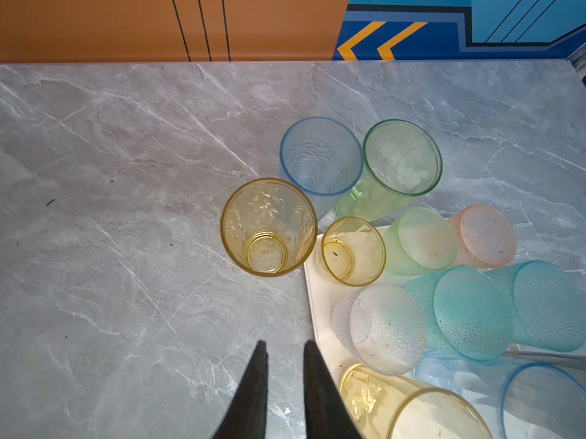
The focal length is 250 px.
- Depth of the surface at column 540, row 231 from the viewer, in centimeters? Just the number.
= 41.5
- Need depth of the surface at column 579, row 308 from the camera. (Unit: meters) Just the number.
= 0.251
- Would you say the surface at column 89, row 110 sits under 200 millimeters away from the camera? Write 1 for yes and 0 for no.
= 0
